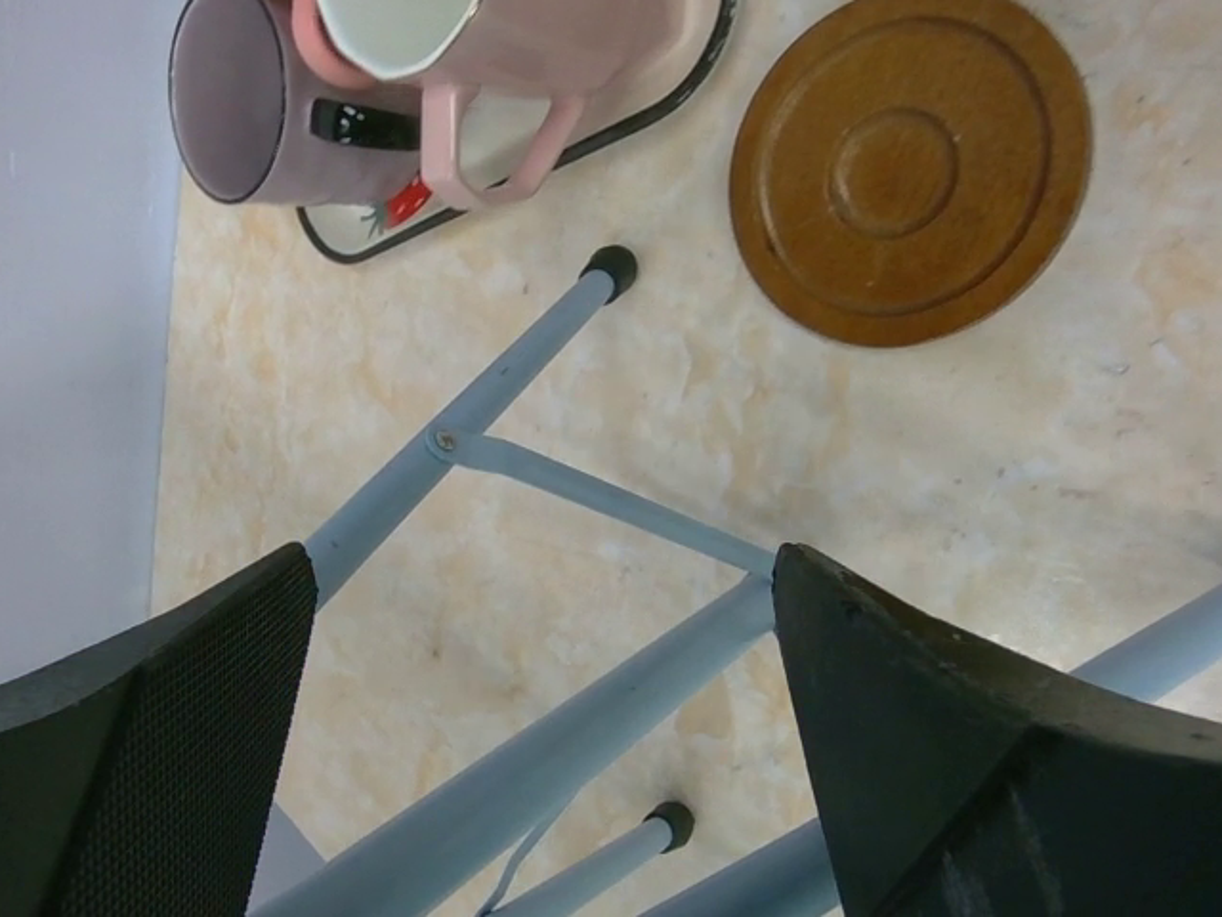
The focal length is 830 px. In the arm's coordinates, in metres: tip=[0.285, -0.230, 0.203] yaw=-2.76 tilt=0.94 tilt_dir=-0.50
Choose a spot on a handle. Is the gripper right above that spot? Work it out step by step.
Handle: at (447, 96)
Where the gripper would land: (891, 437)
Gap right in the image ≈ -0.103 m
Gap up in the image ≈ 0.107 m
Image right, in the arm's axes = (cos(yaw), sin(yaw)) = (cos(-2.76), sin(-2.76)) = (-0.928, -0.372)
Image up, in the arm's axes = (-sin(yaw), cos(yaw)) = (0.372, -0.928)
Move = gap right × image right + gap up × image up = -0.103 × (-0.928, -0.372) + 0.107 × (0.372, -0.928) = (0.135, -0.061) m
New position = tip + move = (0.285, -0.230) + (0.135, -0.061) = (0.420, -0.291) m
Length of the move = √(0.135² + (-0.061)²) = 0.148 m
Lined up (within 0.02 m)? 0.148 ≥ 0.02, so no
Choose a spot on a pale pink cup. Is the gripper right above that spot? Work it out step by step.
Pale pink cup: at (543, 48)
Where the gripper would land: (891, 437)
Gap right in the image ≈ -0.085 m
Gap up in the image ≈ 0.123 m
Image right, in the arm's axes = (cos(yaw), sin(yaw)) = (cos(-2.76), sin(-2.76)) = (-0.928, -0.372)
Image up, in the arm's axes = (-sin(yaw), cos(yaw)) = (0.372, -0.928)
Move = gap right × image right + gap up × image up = -0.085 × (-0.928, -0.372) + 0.123 × (0.372, -0.928) = (0.125, -0.083) m
New position = tip + move = (0.285, -0.230) + (0.125, -0.083) = (0.410, -0.313) m
Length of the move = √(0.125² + (-0.083)²) = 0.150 m
Lined up (within 0.02 m)? 0.150 ≥ 0.02, so no
